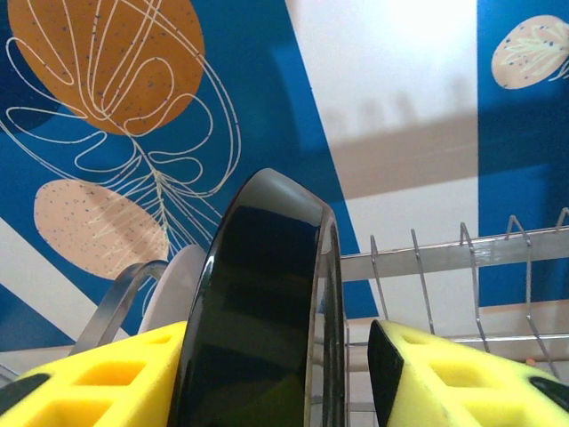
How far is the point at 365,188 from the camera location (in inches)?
13.45

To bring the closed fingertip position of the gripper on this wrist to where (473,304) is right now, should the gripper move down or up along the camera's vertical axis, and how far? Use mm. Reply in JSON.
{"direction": "down", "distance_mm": 82}

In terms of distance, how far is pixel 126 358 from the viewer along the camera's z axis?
7.1 centimetres

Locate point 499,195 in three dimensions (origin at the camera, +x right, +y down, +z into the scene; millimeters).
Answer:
(206, -17, 330)

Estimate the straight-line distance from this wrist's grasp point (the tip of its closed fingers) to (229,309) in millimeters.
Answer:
27

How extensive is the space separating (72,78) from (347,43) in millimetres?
237

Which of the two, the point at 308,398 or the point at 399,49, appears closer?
the point at 308,398

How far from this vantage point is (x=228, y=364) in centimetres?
7.0

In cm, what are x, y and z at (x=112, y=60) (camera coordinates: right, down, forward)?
(-14.2, -12.8, 28.8)

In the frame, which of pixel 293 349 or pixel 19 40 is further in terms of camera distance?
pixel 19 40

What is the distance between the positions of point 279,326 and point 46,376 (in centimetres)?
4.4

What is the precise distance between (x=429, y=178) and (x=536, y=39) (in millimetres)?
128

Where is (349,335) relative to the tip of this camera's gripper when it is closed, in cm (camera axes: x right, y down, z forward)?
(9.7, 14.6, 41.8)

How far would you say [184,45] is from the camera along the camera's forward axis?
274 millimetres

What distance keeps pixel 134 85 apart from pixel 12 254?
13.71 inches

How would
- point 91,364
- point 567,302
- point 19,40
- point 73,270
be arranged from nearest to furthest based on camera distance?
point 91,364
point 19,40
point 567,302
point 73,270

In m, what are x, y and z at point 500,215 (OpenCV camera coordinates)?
(0.216, 0.002, 0.345)

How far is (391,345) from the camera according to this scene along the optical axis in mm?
76

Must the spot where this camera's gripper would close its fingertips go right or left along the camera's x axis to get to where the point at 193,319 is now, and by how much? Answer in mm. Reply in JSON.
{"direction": "left", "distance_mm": 20}

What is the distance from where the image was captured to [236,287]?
0.249 ft

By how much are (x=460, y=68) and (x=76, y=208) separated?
417 millimetres

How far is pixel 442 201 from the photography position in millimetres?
341

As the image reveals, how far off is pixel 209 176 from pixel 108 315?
6.53 inches

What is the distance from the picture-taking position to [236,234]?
0.082 metres

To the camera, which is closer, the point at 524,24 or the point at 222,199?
the point at 524,24

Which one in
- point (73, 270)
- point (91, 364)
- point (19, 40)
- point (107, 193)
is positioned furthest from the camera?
point (73, 270)

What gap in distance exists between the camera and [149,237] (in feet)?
1.391
